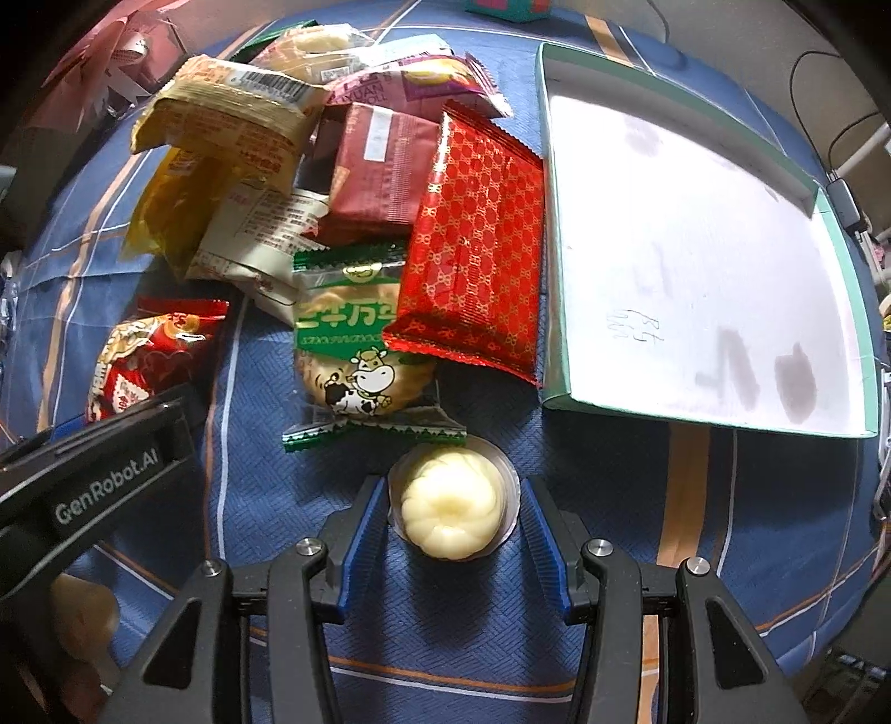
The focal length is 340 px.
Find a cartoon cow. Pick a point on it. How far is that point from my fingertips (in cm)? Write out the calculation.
Where the fingertips would meet: at (453, 486), depth: about 12.9 cm
Cartoon cow: at (357, 395), depth: about 9.1 cm
Ahead = object depth - fingertip depth = 9.1 - 12.9 = -3.8 cm
Right of the fingertips: about -2.7 cm
Down from the fingertips: about -3.6 cm
Straight-line distance = sqrt(ahead^2 + right^2 + down^2) = sqrt((-3.8)^2 + (-2.7)^2 + (-3.6)^2) = 5.9 cm
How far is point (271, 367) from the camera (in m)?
0.113
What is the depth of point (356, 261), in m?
0.092
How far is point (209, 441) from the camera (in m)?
0.109
